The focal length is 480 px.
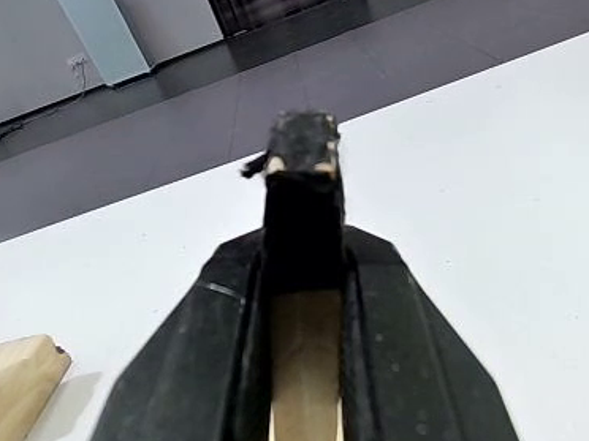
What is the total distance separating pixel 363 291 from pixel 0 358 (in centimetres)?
26.9

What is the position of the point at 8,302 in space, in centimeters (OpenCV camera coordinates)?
(-22.7, 6.5, 39.3)

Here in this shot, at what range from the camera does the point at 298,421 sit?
0.287ft

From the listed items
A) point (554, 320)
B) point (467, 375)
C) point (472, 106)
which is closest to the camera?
point (467, 375)

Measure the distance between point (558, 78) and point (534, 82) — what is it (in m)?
0.02

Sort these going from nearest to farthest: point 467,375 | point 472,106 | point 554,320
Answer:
point 467,375 → point 554,320 → point 472,106

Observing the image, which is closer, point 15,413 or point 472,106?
point 15,413

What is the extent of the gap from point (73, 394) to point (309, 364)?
22.6 cm

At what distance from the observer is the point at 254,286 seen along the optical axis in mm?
76

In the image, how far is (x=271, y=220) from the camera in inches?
2.95

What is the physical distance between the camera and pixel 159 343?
6.5 cm

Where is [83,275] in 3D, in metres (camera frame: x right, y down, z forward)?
(-0.165, 0.043, 0.383)

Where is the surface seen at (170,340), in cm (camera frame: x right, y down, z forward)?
(-1.7, 1.6, 6.5)

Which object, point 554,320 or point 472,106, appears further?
point 472,106

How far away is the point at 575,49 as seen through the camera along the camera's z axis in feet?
1.36

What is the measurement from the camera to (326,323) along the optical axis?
8.0 centimetres

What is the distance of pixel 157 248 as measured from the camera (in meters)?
0.38

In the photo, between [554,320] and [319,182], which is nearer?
[319,182]

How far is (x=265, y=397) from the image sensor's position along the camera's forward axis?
0.08m

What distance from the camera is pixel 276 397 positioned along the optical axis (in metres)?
0.09

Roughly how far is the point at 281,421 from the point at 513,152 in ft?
0.91

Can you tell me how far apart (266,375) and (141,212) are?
40.3 cm

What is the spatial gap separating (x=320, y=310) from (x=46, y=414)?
236 mm
